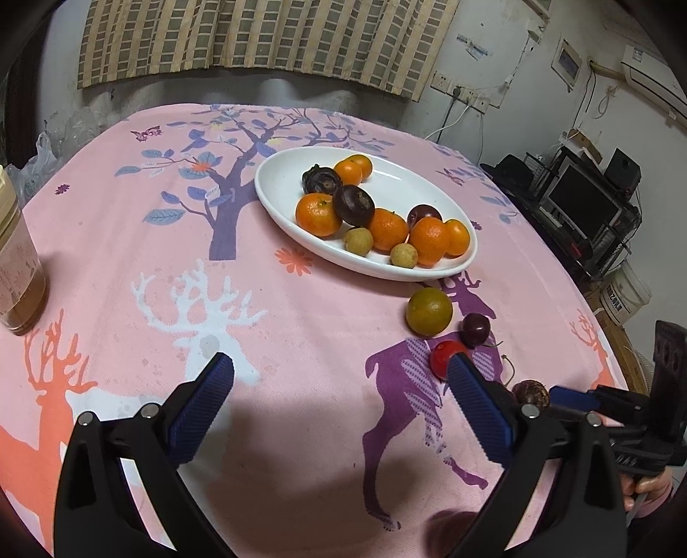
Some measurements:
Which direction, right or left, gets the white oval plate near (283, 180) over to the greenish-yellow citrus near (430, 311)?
Right

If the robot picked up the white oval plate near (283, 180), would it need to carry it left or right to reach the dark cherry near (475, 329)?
Right

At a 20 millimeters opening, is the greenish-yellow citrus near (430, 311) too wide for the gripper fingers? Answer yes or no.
Yes

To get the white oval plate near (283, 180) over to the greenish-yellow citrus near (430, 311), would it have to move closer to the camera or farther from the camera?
Closer

